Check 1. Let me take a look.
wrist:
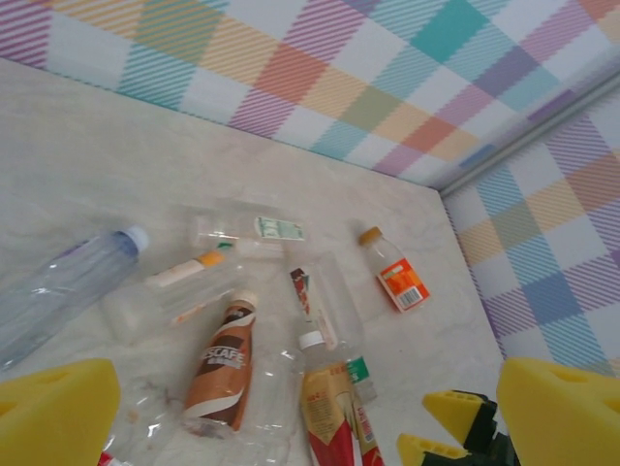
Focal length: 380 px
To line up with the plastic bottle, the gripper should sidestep left.
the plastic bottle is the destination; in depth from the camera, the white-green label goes closer
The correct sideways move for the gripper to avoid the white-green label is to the right.
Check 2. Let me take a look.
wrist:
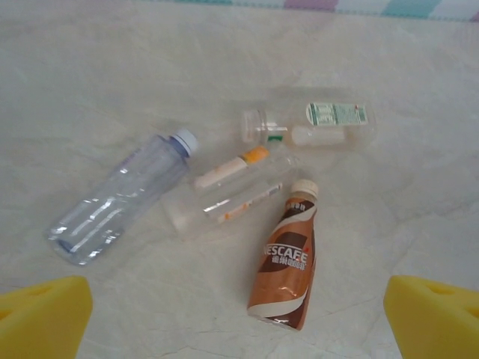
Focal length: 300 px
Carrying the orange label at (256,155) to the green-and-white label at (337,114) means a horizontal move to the right in the frame.
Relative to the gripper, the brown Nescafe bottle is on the right.
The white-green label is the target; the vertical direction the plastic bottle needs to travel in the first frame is up.
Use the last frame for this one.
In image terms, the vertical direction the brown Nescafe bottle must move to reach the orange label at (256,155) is up.
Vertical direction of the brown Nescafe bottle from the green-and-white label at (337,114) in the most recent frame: down
